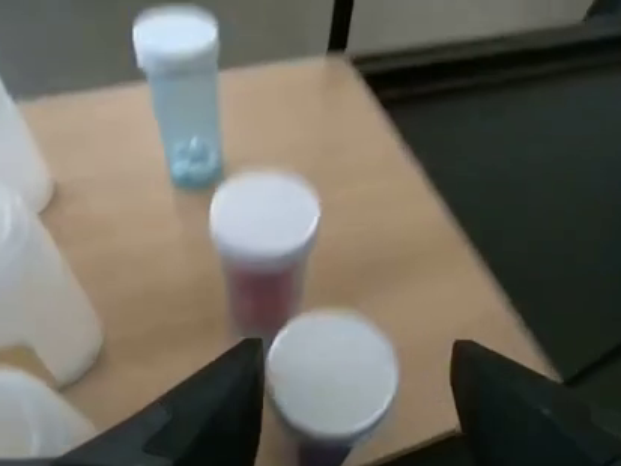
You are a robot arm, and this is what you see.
If both were identical tools, which would look larger to this wrist camera, the white cap near column 333, row 363 or the pale blue bottle near column 176, row 29?
The white cap.
Which direction, left or right from the camera's perspective, does the pale blue bottle near column 176, row 29 travel if someone pushes it directly away from the white cap near column 333, row 363?
Left.
For a viewer looking at a mirror reflection of this photo, which item sits on the left-hand side, the pale blue bottle near column 176, row 29 or the white cap near column 333, row 363?
The white cap.
